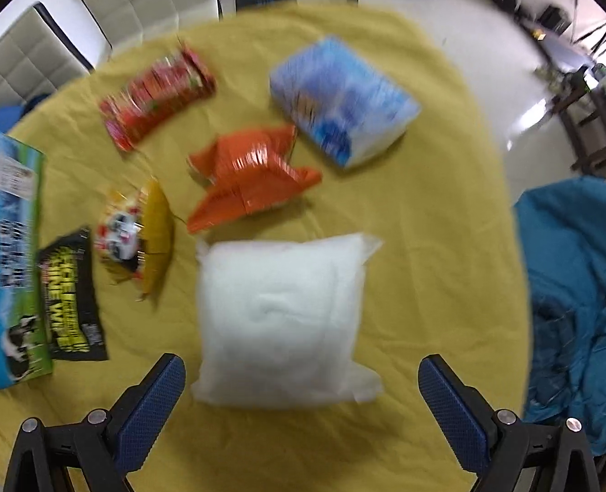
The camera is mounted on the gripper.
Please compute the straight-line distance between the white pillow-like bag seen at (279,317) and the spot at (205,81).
Approximately 22.8cm.
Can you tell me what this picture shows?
A robot gripper is over a table with a yellow cloth, where a puffy white package and several colourful snack packets are laid out.
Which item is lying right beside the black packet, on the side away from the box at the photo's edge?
The small yellow packet with a panda on it is next to the black packet.
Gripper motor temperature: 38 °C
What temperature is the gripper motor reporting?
38 °C
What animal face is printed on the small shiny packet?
A panda face
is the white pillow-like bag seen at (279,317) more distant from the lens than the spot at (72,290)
No.
